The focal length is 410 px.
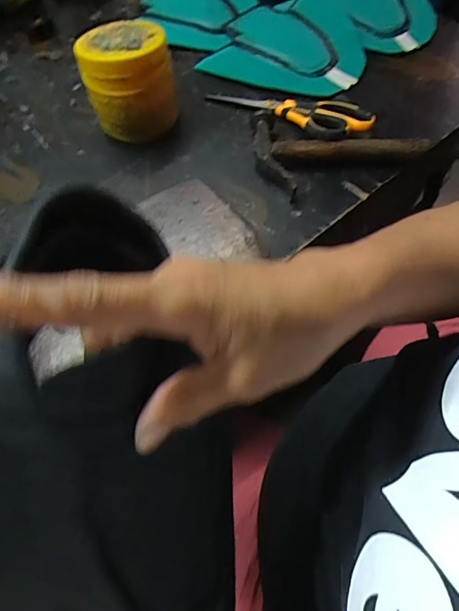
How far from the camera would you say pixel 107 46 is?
1.333ft

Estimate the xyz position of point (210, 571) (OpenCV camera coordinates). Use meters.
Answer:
(-0.011, 0.152, 0.232)

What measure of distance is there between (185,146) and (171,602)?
17.12 inches

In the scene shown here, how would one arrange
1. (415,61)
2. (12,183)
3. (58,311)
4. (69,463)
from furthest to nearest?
1. (415,61)
2. (12,183)
3. (69,463)
4. (58,311)

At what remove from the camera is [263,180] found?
444 mm

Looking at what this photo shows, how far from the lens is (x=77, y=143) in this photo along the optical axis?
0.489 m

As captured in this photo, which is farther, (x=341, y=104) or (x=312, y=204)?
(x=341, y=104)

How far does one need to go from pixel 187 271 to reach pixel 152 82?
1.143 feet

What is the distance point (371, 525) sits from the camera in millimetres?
189

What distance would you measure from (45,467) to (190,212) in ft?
0.937

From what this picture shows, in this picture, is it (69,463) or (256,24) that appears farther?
(256,24)

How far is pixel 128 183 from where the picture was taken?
0.452m

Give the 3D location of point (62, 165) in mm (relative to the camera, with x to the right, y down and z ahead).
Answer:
(-197, -164, 479)

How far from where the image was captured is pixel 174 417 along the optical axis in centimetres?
18.2

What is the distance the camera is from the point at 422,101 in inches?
19.38

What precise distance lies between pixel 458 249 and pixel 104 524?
0.800ft

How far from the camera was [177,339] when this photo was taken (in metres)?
0.161

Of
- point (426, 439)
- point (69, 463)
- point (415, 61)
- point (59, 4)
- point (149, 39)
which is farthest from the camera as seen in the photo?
point (59, 4)

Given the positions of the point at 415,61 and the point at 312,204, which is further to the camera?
the point at 415,61

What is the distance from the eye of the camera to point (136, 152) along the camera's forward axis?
0.471m

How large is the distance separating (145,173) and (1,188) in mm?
168

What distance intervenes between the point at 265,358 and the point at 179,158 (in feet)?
1.201

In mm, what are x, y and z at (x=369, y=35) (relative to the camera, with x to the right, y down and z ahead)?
(191, -368, 555)
